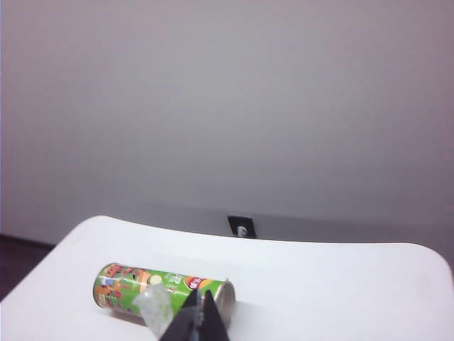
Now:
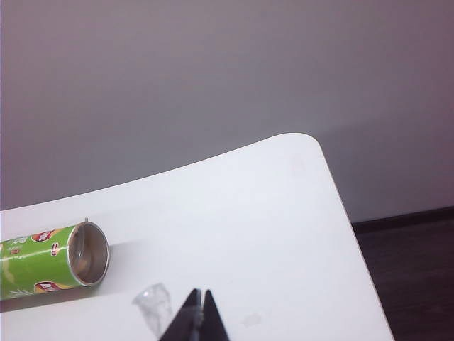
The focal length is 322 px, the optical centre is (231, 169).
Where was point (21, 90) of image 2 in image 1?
[179, 122]
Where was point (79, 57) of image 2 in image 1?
[233, 109]
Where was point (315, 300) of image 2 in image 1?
out of view
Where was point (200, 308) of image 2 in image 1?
on the gripper
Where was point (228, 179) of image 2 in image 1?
[349, 275]
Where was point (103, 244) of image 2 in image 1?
[232, 299]
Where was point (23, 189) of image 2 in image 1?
[153, 193]
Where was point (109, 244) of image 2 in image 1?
[236, 300]
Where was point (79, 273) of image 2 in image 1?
hidden
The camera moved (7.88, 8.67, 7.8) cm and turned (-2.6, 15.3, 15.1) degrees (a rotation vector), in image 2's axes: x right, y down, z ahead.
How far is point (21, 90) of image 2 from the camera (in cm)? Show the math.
In image 1: (179, 122)
Lens distortion: small
With the camera's turn undone = (179, 122) rotated by (2.6, -15.3, -15.1) degrees = (71, 131)
Shift in x = 71 - 21 = 50 px
Pixels from centre = 71 - 231 = -160 px
Depth = (focal length × move right - pixels from centre × move ahead) / shift = (322 × 7.88 - (-160) × 7.8) / 50 = (2537.36 - (-1248)) / 50 = 3785.36 / 50 = 75.7 cm
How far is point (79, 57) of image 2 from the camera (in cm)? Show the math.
In image 1: (233, 109)
Lens distortion: small
With the camera's turn undone = (233, 109) rotated by (2.6, -15.3, -15.1) degrees = (127, 104)
Shift in x = 127 - 79 = 48 px
Pixels from centre = 127 - 231 = -104 px
Depth = (focal length × move right - pixels from centre × move ahead) / shift = (322 × 7.88 - (-104) × 7.8) / 48 = (2537.36 - (-811.2)) / 48 = 3348.56 / 48 = 69.8 cm
